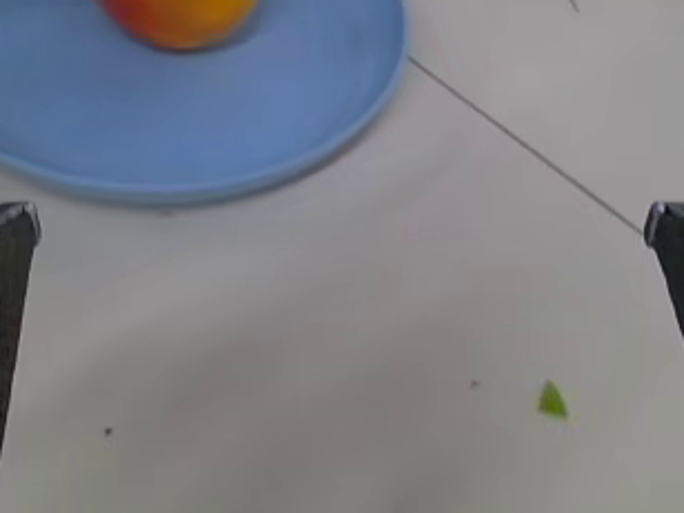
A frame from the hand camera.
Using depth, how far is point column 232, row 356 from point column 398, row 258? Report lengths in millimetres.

74

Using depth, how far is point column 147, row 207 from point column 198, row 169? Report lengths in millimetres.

25

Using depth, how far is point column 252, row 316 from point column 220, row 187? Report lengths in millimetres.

48

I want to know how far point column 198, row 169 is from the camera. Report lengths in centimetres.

31.3

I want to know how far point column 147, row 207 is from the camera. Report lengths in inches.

11.8

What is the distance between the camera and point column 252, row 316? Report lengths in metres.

0.287

